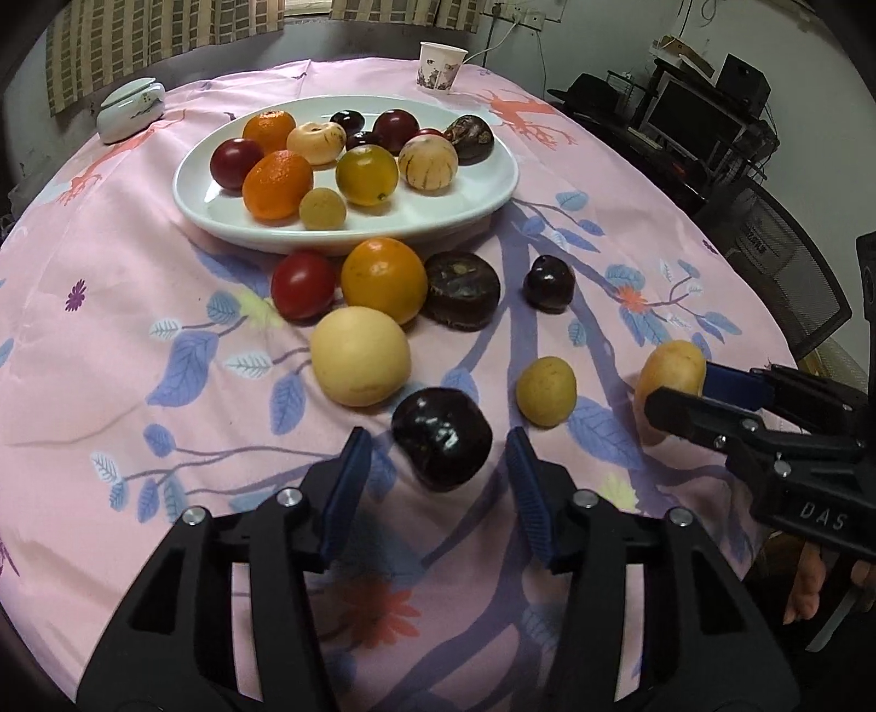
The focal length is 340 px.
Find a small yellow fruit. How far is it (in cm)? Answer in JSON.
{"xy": [546, 391], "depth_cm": 12.9}
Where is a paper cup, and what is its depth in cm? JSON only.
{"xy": [439, 60], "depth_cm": 35.5}
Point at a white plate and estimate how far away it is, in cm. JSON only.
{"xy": [482, 186], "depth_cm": 22.8}
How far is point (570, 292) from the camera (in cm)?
17.6
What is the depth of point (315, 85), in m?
0.38
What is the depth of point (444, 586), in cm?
9.6
